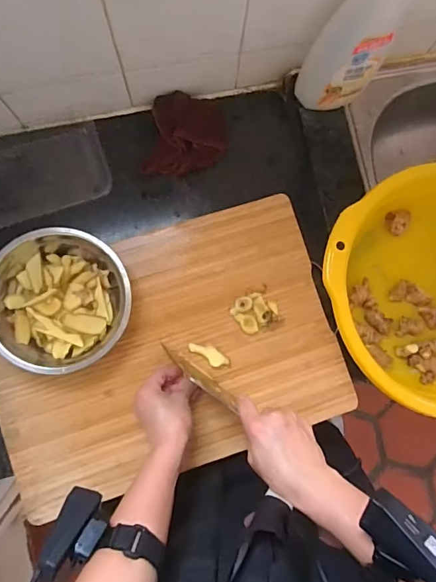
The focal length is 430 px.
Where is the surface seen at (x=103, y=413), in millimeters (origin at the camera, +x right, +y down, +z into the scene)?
(-144, 154, 556)

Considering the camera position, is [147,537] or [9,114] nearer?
[147,537]

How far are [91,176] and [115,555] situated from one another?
461 mm

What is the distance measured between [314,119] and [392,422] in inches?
41.92

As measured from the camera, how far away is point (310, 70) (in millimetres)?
560

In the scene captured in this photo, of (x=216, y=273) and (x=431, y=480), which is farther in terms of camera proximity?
(x=431, y=480)

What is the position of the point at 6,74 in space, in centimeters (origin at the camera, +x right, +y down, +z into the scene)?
(-24.4, -25.1, 51.0)

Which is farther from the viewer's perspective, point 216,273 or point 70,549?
point 216,273

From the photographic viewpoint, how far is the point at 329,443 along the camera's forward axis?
728mm

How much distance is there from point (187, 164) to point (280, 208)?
14.5 centimetres

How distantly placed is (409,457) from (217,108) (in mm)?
1218

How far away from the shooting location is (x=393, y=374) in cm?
56.9

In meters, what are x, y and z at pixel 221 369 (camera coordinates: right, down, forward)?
(0.005, 0.102, 0.567)

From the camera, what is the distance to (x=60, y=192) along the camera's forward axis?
611mm

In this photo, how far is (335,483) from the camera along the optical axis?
1.328 feet

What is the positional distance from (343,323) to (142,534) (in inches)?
11.33

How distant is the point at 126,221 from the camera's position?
601 millimetres

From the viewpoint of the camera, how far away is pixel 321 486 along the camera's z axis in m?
0.405

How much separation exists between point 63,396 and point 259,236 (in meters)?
0.328

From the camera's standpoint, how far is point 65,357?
0.530m

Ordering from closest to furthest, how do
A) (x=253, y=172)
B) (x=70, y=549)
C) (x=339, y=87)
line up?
(x=70, y=549) < (x=339, y=87) < (x=253, y=172)

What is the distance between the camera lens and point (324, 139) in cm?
60.3

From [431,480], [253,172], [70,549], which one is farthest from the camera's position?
[431,480]
